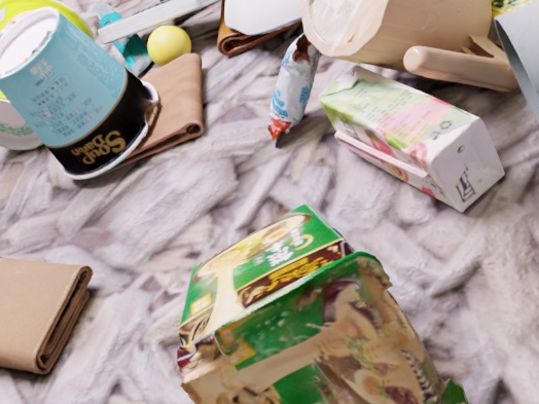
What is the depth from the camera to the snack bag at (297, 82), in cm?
69.1
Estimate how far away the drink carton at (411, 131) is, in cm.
61.0
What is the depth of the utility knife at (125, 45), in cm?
97.3
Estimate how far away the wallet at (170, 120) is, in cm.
82.7
